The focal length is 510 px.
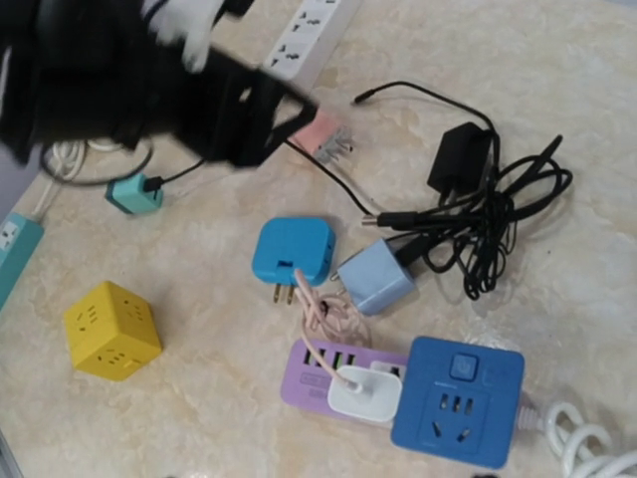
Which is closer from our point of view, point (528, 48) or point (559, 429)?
point (559, 429)

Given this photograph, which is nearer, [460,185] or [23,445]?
[460,185]

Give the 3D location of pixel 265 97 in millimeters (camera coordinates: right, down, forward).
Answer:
(-30, -88, 308)

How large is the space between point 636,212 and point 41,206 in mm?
645

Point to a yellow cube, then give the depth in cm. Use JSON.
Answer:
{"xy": [110, 329], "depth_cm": 39.4}

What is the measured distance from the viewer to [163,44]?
0.961 ft

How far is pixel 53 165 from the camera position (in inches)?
25.72

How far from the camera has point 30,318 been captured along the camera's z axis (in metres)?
0.54

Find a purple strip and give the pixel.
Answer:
(328, 374)

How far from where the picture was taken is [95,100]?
0.26m

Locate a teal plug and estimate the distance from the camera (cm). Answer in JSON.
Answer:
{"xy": [134, 192], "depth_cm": 49.4}

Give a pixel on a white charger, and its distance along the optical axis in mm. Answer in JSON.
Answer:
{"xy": [365, 391], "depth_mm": 279}

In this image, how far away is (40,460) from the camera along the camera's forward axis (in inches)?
17.43

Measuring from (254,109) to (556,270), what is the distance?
23.3 centimetres

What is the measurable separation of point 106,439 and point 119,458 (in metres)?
0.03

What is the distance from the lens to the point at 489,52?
438 mm

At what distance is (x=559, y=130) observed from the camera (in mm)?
377

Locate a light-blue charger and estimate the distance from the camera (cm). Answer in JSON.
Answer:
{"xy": [378, 279], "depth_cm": 35.5}

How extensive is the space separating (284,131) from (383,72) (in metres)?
0.17

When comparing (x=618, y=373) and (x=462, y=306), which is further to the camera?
(x=462, y=306)

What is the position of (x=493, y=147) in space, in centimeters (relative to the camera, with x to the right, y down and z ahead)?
(14.2, -7.3, 38.7)

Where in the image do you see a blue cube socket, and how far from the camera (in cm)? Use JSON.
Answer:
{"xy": [458, 398], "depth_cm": 24.4}

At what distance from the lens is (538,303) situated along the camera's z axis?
0.33 m
